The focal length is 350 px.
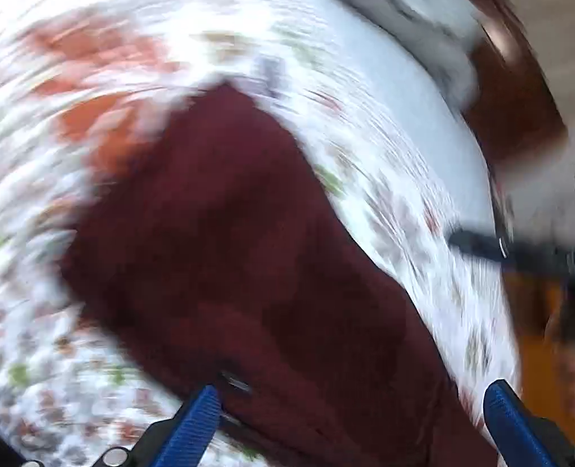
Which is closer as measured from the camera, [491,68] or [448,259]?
[448,259]

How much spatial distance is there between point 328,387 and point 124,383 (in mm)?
147

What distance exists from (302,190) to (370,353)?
0.151 m

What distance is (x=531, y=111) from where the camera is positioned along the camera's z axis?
1.542m

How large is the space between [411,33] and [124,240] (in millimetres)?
1214

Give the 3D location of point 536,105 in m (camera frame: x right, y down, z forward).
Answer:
(1.349, -0.804, 1.513)

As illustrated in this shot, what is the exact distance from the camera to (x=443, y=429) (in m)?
0.330

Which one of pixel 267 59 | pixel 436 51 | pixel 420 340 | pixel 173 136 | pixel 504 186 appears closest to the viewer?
pixel 173 136

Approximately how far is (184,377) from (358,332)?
0.162m

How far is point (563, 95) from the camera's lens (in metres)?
1.400

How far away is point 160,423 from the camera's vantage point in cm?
8.0

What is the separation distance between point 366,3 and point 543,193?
1.867 m

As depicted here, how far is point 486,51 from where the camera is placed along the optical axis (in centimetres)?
147.7

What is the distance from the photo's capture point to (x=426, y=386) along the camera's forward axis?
13.03 inches

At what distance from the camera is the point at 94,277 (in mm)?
158

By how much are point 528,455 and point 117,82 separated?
0.943 feet

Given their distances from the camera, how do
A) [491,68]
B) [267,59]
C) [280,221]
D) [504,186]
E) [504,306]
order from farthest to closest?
1. [504,186]
2. [491,68]
3. [504,306]
4. [267,59]
5. [280,221]

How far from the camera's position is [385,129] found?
64.9cm

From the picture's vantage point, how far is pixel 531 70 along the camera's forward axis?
1423 millimetres

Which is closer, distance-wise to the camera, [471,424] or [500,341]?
[471,424]

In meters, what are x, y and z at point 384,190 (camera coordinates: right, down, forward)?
(0.143, -0.067, 0.508)

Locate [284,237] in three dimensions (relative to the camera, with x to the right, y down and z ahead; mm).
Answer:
(-2, 3, 234)

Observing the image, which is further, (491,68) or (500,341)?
(491,68)
